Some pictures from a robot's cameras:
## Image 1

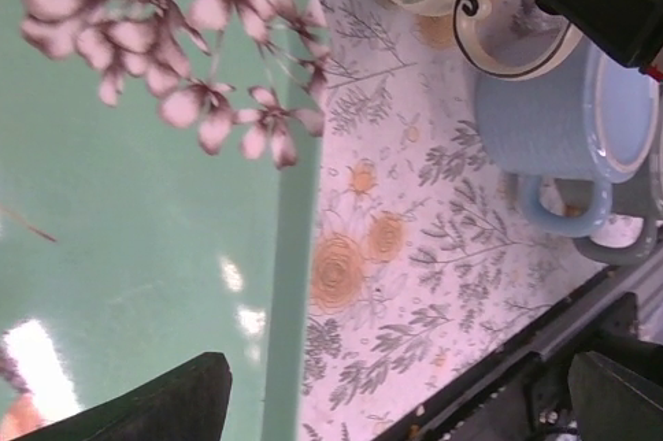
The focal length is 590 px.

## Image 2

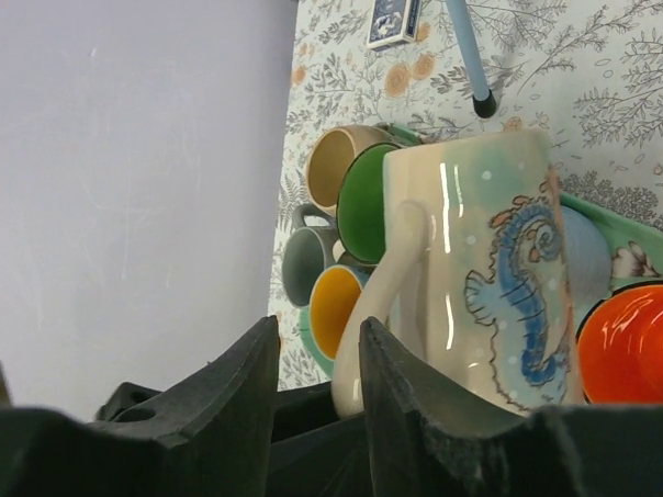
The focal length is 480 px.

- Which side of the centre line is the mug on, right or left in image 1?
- Right
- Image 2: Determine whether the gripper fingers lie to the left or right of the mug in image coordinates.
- Left
